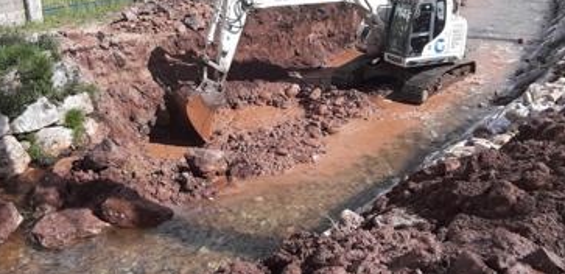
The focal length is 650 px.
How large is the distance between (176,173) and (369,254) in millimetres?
5224

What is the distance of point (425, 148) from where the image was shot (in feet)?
39.7

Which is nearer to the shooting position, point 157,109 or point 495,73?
point 157,109

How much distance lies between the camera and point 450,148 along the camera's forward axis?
10.7 metres

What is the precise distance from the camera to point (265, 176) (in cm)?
1070

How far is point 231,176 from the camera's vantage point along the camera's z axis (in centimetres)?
1056

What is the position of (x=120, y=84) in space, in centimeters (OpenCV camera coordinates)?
(-325, -105, 1289)

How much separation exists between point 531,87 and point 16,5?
1110 centimetres

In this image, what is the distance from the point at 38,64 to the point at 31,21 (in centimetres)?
386

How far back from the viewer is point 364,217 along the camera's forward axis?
26.8ft

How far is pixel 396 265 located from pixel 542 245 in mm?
1340

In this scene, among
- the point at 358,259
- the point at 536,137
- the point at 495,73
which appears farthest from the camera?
the point at 495,73

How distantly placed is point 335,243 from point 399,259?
0.80m

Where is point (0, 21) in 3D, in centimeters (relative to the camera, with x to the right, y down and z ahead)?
(-628, -258, 1414)

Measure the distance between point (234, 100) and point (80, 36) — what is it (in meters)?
3.50

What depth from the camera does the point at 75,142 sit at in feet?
37.7

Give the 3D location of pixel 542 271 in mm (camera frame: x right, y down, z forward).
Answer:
(2011, 1040, 5178)

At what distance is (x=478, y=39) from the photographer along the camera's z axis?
20.9 meters

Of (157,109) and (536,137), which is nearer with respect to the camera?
(536,137)

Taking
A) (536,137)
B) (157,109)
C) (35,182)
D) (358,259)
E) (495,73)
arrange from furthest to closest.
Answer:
(495,73), (157,109), (35,182), (536,137), (358,259)

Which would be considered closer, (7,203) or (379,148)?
(7,203)

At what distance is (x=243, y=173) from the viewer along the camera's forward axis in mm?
10624

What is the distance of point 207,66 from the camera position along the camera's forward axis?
475 inches
